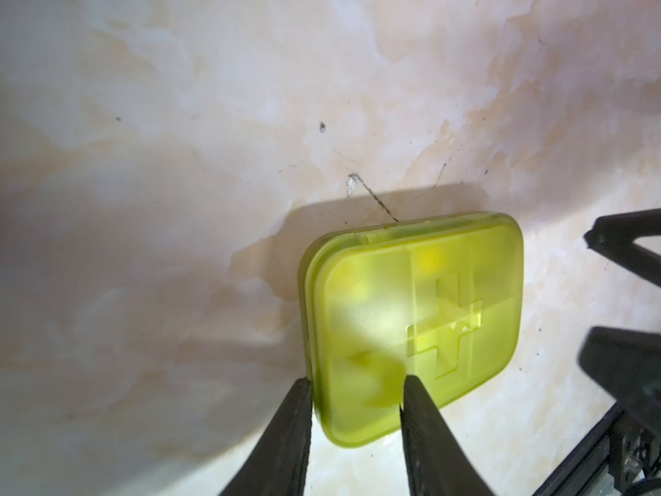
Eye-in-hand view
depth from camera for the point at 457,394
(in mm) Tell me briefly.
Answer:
109 mm from the camera.
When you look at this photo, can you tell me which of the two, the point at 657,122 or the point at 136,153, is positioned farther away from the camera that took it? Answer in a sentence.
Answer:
The point at 657,122 is further.
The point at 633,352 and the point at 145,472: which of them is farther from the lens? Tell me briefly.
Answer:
Probably the point at 145,472.
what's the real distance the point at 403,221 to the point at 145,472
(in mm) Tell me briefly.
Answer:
Straight line: 115 mm.
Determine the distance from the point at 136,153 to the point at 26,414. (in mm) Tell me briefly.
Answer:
Around 68 mm.
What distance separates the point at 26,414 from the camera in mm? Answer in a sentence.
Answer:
The depth is 78 mm.
